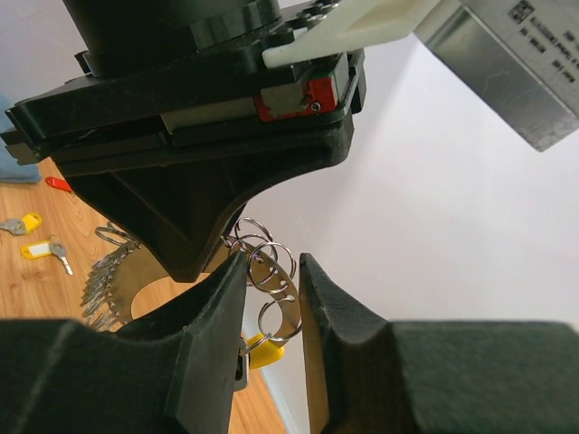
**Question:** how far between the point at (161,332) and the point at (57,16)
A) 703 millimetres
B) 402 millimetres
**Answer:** A

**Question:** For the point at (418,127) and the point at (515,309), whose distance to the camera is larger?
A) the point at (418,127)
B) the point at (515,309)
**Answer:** A

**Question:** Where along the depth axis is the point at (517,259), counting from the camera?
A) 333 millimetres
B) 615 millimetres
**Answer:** B

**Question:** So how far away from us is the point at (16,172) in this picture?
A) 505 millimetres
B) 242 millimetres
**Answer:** A

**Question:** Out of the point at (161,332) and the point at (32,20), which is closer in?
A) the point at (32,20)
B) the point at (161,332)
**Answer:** B

